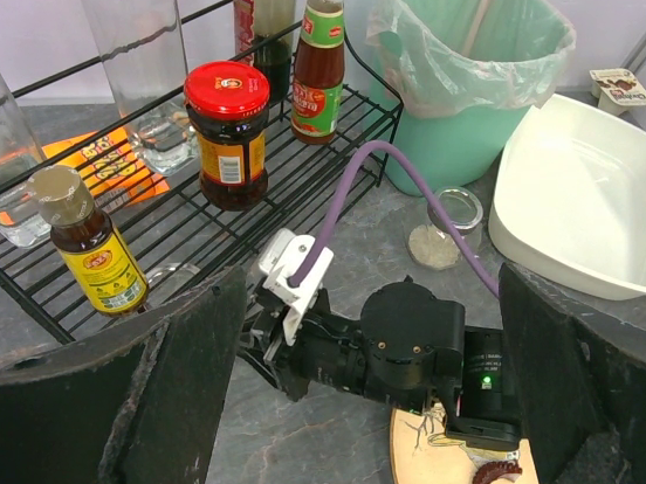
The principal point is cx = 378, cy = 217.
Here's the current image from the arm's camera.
Input: Measured from the gripper fingertips, where does the sauce bottle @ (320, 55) sit? Use inches and the camera axes x right, y down, z forward, and give x, y, z.
Output: (-2.1, -6.9, 11.6)
Input: Where does the red-lidded jar lie, in inches, relative to the point between the gripper's closed fingertips? Use camera axes x right, y down, z forward.
Output: (-4.6, -4.6, 8.4)
